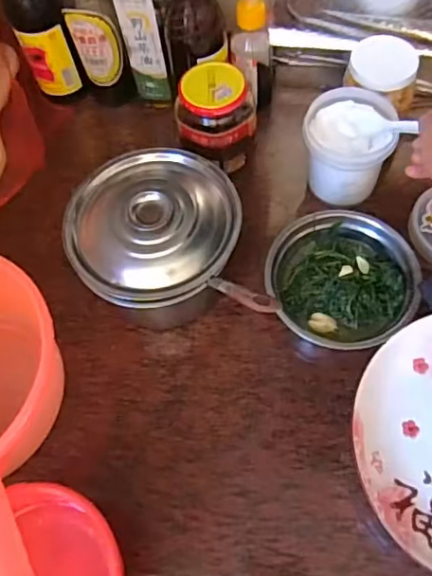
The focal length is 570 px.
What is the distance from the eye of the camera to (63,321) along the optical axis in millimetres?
602

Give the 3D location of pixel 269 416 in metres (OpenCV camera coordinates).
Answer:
(0.050, 0.118, 0.546)

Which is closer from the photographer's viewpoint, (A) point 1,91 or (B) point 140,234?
(B) point 140,234

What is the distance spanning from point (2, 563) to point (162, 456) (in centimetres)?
16.9

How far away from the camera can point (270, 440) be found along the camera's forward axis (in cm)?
53.7

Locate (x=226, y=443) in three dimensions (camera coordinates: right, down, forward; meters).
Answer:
(0.010, 0.142, 0.542)

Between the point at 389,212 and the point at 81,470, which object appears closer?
the point at 81,470

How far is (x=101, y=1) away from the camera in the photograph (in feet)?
2.014

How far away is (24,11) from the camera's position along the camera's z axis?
24.63 inches

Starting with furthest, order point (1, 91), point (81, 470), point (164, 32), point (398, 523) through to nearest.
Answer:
point (1, 91) → point (164, 32) → point (81, 470) → point (398, 523)

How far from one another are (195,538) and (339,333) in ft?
0.741

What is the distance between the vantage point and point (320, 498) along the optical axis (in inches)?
20.22

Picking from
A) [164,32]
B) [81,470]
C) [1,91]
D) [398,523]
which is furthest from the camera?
[1,91]

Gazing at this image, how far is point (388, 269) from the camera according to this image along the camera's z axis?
57.5 centimetres

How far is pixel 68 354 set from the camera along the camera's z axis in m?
0.588

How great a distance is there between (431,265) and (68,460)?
41.6cm

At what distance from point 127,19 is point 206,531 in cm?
52.0

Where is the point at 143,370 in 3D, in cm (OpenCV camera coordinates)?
(-7.2, 8.0, 58.0)

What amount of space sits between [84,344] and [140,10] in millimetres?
357

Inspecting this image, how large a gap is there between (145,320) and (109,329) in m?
0.038

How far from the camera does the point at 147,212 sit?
531 millimetres

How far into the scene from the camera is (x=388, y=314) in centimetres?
56.9
